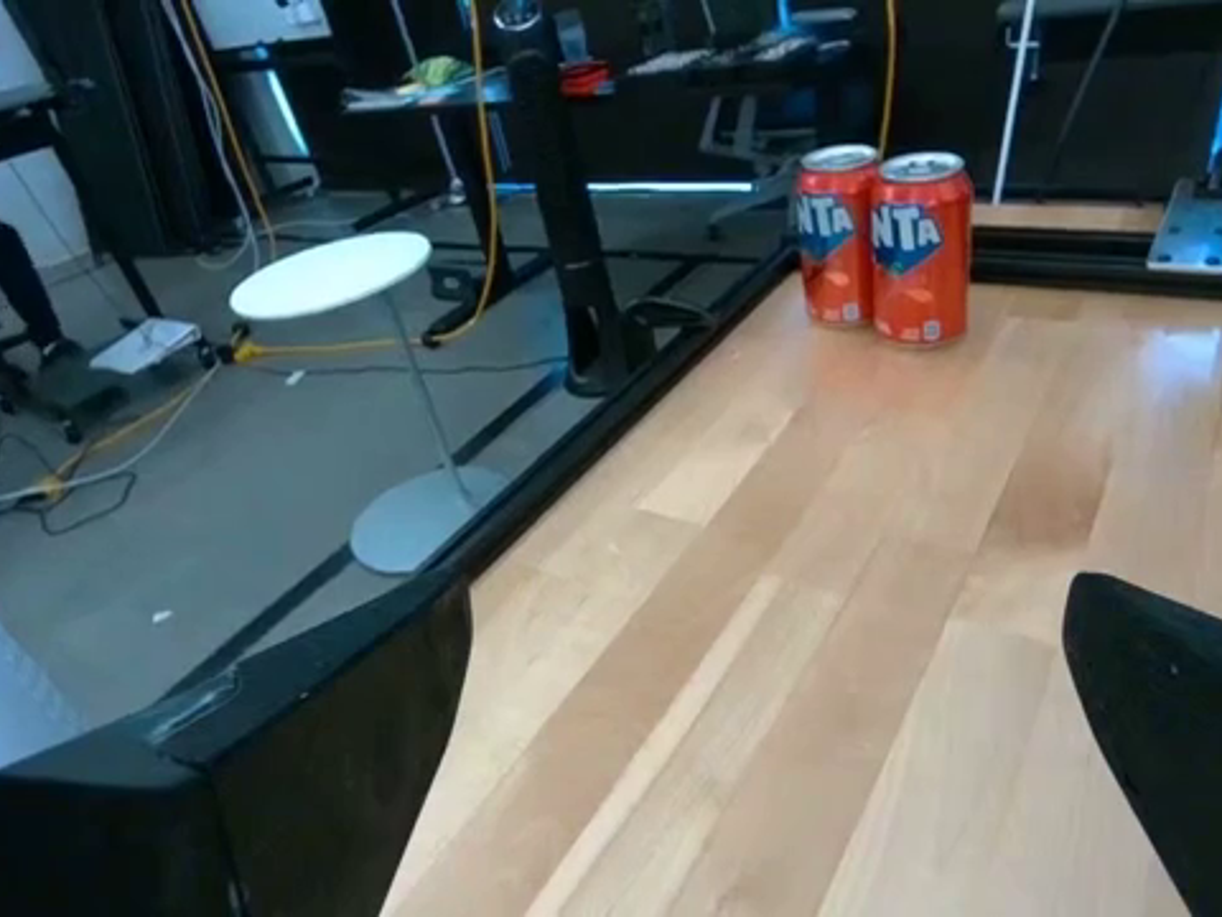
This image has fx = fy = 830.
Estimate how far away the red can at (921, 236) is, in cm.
55.3
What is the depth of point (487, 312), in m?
3.37
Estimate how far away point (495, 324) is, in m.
3.25
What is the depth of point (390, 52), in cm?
442.2
